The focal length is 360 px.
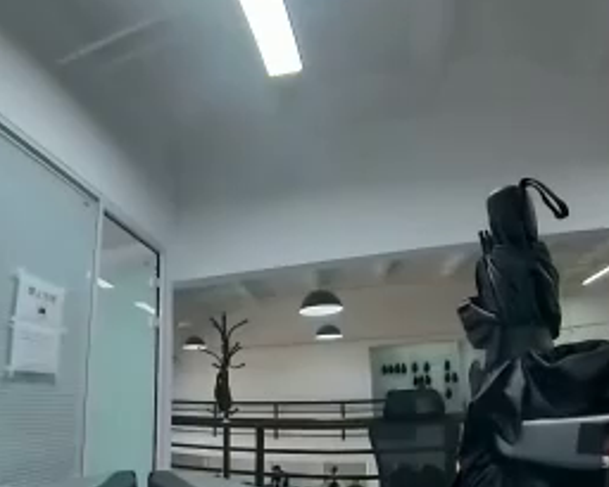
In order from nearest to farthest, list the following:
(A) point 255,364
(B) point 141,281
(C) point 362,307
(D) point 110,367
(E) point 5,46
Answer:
(E) point 5,46
(D) point 110,367
(B) point 141,281
(A) point 255,364
(C) point 362,307

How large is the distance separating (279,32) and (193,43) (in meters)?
0.822

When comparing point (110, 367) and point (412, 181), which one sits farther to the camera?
point (412, 181)

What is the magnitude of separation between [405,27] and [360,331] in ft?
15.413

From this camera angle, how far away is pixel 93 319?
61.92 inches

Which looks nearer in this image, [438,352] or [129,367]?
[129,367]

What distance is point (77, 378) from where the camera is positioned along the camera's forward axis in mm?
1380

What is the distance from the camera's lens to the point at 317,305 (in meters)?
3.983

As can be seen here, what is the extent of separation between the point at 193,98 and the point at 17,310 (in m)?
2.064

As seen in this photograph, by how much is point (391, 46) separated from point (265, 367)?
15.668 ft

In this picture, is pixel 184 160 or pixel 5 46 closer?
pixel 5 46

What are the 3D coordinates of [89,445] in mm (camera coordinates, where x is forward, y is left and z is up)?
(1368, 987, -1019)

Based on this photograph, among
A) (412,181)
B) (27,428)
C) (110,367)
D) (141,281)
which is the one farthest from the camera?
(412,181)

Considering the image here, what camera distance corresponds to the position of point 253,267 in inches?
105.32

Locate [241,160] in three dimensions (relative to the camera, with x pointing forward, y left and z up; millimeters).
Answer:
(2999, 491, 699)

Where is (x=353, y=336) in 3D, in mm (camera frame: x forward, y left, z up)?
(6137, -846, -1497)

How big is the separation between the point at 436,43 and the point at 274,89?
1227 millimetres

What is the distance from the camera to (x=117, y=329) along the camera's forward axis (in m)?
1.860

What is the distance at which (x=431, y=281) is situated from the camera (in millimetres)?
6717

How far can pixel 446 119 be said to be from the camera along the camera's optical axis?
299.1cm

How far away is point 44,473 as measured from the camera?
103.6 centimetres

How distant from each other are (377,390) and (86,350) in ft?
19.499

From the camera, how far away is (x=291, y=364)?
579.5cm
